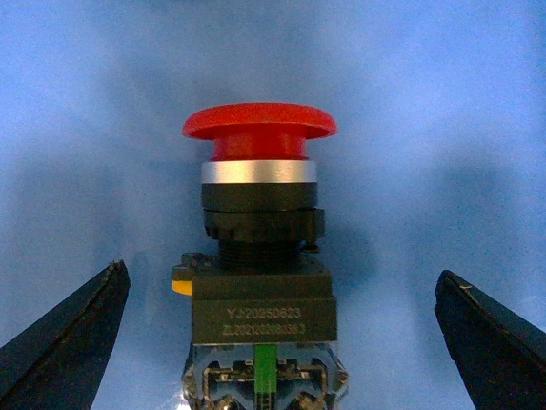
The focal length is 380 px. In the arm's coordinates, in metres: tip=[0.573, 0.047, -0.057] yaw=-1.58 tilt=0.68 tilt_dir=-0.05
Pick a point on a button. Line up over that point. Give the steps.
Button: pixel (259, 237)
Where the gripper would land: (274, 266)
Error right in the image ~ -0.006 m
Error up in the image ~ 0.007 m
Image right, in the arm's axes = (cos(yaw), sin(yaw)) = (cos(-1.58), sin(-1.58)) = (-0.009, -1.000)
Image up, in the arm's axes = (-sin(yaw), cos(yaw)) = (1.000, -0.009)
Move = error right * image right + error up * image up = -0.006 * (-0.009, -1.000) + 0.007 * (1.000, -0.009) = (0.007, 0.006) m
New position = tip + move = (0.573, 0.047) + (0.007, 0.006) = (0.580, 0.053) m
Length of the move = sqrt(0.007**2 + 0.006**2) = 0.009 m
Already lined up (within 0.02 m)? 0.009 < 0.02, so yes
